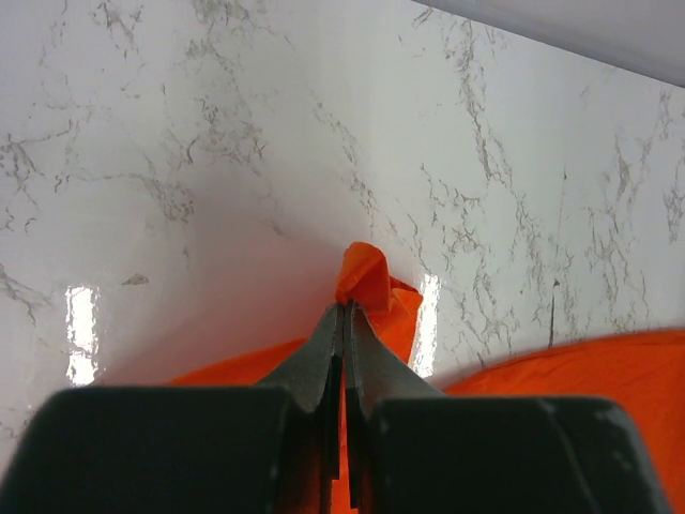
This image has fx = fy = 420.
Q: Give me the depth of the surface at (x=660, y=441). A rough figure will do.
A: Its depth is about 395 millimetres.
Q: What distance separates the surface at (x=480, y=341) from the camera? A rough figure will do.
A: It's about 302 millimetres away.
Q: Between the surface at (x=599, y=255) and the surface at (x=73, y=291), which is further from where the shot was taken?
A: Probably the surface at (x=599, y=255).
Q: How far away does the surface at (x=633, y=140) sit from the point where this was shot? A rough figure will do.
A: It's 348 millimetres away.
